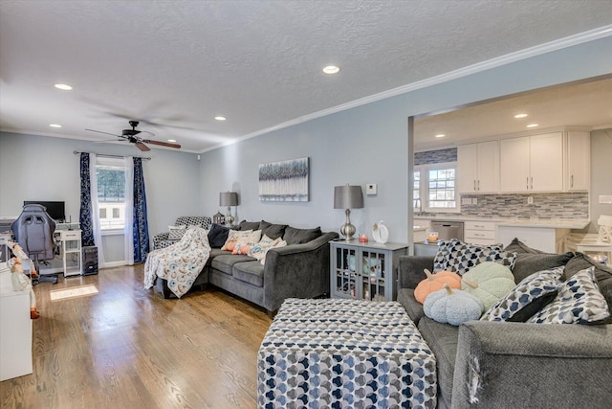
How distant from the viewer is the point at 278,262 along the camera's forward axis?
3340mm

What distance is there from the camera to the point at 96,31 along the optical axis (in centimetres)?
213

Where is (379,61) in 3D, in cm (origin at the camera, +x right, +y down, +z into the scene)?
(62, -121, 266)

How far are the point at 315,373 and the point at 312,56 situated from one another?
2263 millimetres

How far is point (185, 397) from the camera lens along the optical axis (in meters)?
2.03

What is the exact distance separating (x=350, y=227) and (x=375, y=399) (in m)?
2.17

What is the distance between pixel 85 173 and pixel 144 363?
452 cm

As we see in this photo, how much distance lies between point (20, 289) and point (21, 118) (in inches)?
131

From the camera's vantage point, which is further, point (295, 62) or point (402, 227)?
point (402, 227)

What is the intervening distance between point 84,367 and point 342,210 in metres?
2.93

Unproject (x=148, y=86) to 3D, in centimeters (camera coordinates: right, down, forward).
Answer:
(-160, -119, 319)

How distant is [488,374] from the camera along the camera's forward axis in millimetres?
1197

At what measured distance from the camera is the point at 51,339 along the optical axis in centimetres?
288

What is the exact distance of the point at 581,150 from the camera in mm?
4852

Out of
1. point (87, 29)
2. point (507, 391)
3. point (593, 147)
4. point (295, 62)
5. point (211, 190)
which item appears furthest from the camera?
point (211, 190)

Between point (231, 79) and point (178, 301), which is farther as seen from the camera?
point (178, 301)

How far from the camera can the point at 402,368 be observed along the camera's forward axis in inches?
62.1

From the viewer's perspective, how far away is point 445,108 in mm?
2990

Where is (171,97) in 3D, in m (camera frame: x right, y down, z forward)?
(-1.51, -1.20, 3.53)

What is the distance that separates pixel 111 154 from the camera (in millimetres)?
5984

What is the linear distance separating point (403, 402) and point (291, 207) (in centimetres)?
339

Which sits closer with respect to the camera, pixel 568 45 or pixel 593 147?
pixel 568 45

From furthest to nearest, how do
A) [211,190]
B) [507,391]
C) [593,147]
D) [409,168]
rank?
1. [211,190]
2. [593,147]
3. [409,168]
4. [507,391]
